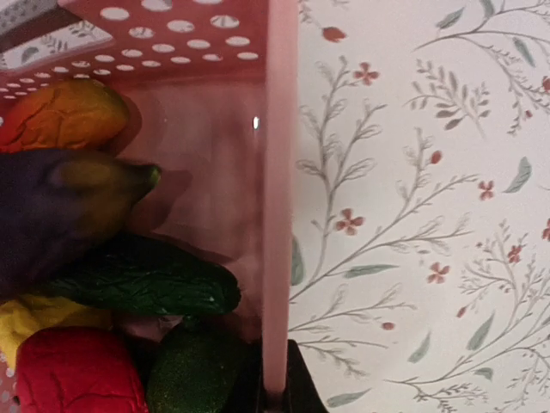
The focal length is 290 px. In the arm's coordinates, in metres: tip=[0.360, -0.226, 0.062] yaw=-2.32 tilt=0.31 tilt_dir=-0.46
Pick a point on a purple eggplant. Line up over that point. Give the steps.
Purple eggplant: pixel (60, 202)
Going straight down, the gripper lands at: (283, 282)
Error right in the picture ≈ -0.070 m
Error up in the picture ≈ 0.053 m
Picture right, in the arm's axes = (cos(yaw), sin(yaw)) = (cos(-2.32), sin(-2.32)) = (-0.681, -0.732)
Picture up, in the arm's axes = (-sin(yaw), cos(yaw)) = (0.732, -0.681)
Move = error right × picture right + error up × picture up = -0.070 × (-0.681, -0.732) + 0.053 × (0.732, -0.681) = (0.086, 0.015) m
Target = tip + move = (0.360, -0.226) + (0.086, 0.015) = (0.446, -0.211) m
Length of the move = √(0.086² + 0.015²) = 0.087 m
Already lined up (within 0.02 m)? 0.087 ≥ 0.02, so no
